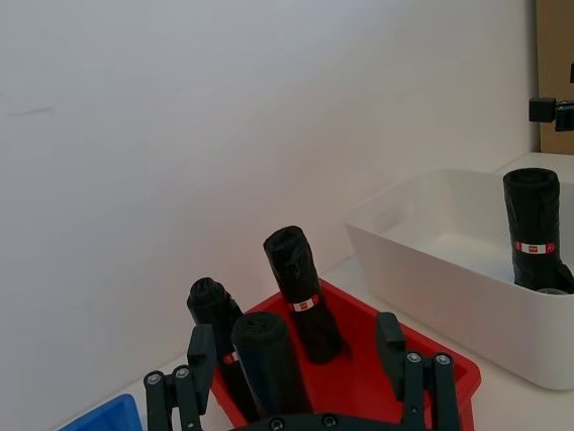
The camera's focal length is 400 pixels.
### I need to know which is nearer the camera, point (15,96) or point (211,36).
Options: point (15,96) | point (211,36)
point (15,96)

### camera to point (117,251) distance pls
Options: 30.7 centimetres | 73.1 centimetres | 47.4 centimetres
47.4 centimetres

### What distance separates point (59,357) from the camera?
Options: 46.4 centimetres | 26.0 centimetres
46.4 centimetres

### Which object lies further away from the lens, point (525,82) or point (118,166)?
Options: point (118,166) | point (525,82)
point (525,82)

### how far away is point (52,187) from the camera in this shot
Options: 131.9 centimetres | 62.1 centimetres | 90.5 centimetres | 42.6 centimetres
42.6 centimetres

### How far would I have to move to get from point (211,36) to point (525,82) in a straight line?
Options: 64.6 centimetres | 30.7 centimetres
64.6 centimetres

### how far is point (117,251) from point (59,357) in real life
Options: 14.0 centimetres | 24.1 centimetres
14.0 centimetres

